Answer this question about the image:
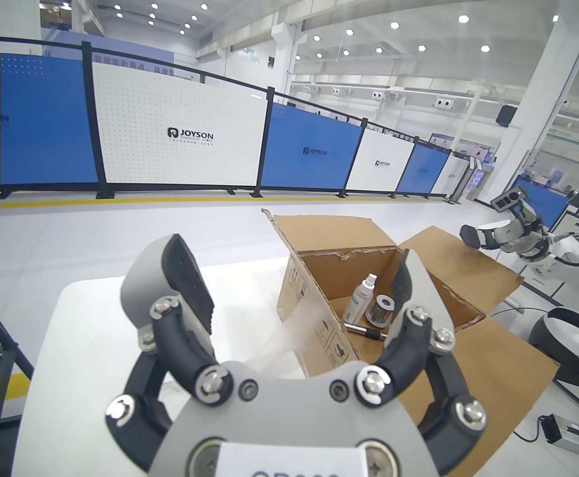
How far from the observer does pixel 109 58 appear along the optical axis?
1.48 metres

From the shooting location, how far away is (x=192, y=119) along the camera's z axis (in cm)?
196.5

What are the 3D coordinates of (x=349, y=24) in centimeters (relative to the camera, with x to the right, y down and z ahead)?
(159.2, -632.1, 594.5)

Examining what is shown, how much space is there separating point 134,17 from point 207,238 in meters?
8.79

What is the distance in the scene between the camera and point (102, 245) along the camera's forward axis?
140.6 cm

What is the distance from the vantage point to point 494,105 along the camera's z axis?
591.2 centimetres

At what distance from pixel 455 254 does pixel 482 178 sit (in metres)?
7.74

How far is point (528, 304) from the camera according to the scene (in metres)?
1.96

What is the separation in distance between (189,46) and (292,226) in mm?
9491

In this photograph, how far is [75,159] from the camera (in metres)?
1.69

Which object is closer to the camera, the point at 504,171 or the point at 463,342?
the point at 463,342

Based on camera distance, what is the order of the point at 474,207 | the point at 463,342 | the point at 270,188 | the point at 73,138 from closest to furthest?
1. the point at 463,342
2. the point at 73,138
3. the point at 270,188
4. the point at 474,207

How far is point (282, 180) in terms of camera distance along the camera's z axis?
2867mm

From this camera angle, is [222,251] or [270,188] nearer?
[222,251]

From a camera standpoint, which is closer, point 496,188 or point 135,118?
point 135,118

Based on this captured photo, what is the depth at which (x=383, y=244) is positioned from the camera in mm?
540

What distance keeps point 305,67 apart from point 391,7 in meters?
3.09

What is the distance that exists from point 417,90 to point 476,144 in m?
2.54

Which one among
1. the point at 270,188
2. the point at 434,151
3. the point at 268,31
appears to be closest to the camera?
the point at 270,188

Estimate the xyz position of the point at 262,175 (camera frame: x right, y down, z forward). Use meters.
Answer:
(-0.403, -0.795, 2.665)

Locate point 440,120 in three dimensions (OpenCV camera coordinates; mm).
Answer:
(4621, -3796, 6638)

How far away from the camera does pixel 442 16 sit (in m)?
4.80

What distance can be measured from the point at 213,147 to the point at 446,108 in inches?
302.46
